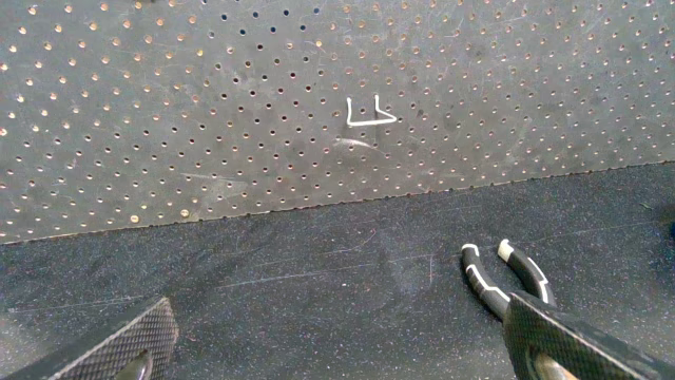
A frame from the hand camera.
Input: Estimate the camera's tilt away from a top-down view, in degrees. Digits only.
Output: 57
